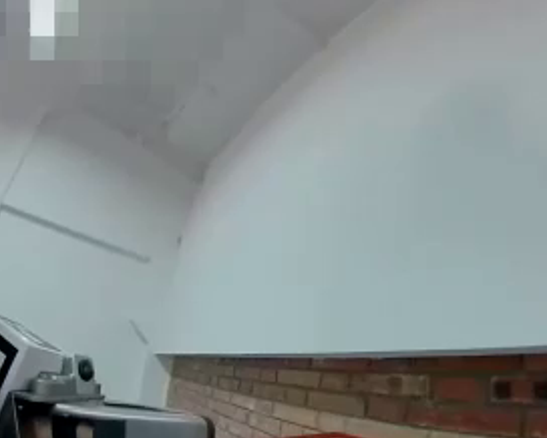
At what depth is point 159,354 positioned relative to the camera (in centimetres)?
199.0

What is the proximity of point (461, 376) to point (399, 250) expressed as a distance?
10.99 inches

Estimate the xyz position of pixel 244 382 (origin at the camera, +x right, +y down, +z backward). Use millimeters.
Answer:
(-145, 630, -1120)

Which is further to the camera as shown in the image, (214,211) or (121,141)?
(121,141)

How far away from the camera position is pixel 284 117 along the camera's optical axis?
162.3 centimetres

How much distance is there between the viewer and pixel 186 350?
1.483 meters

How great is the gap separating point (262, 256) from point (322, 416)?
0.584 meters

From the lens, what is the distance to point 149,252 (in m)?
2.522

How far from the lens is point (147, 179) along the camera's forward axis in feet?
9.063

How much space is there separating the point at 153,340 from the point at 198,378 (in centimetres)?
82.6

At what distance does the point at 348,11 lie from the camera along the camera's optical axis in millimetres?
1506

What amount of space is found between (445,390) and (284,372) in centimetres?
58.7

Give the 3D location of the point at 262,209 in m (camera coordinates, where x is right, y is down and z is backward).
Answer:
(-0.046, -0.037, -1.294)

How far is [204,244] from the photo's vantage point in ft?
6.282

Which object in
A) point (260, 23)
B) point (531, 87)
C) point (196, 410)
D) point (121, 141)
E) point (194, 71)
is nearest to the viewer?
point (531, 87)

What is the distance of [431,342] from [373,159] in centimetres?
51.6

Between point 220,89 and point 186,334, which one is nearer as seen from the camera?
point 186,334

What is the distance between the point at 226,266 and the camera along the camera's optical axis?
1.398m

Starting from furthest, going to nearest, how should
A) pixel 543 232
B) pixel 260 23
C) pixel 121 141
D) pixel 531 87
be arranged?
pixel 121 141
pixel 260 23
pixel 531 87
pixel 543 232

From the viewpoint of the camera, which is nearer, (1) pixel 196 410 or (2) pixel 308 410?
(2) pixel 308 410

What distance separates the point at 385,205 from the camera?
65.6 cm

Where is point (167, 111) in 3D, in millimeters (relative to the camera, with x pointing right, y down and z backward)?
(-838, -840, -2490)

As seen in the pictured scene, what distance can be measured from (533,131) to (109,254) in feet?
8.635
